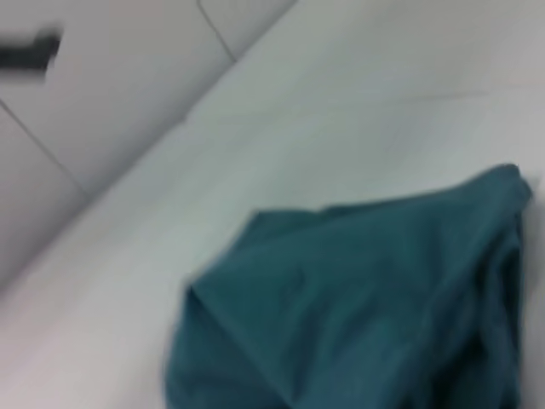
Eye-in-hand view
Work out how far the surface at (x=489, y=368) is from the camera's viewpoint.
27.8 centimeters.
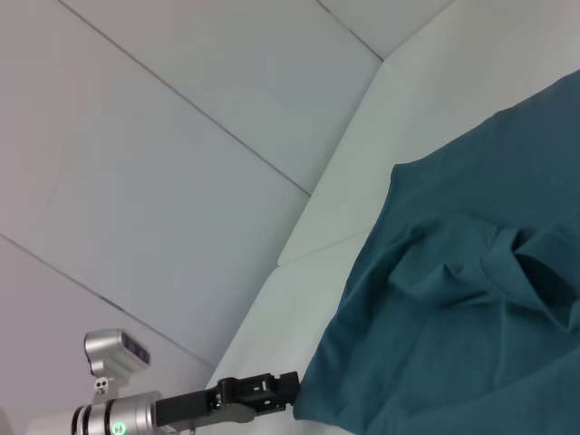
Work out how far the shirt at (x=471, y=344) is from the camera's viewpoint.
44.4 centimeters.
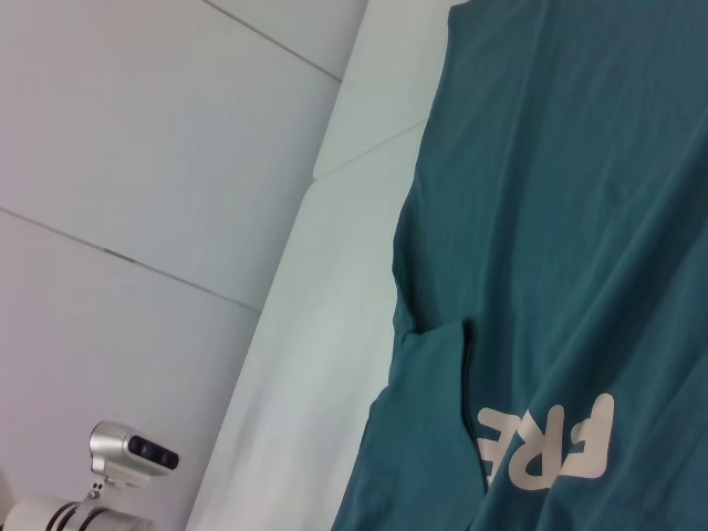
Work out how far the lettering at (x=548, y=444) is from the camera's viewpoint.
37.8 centimeters.
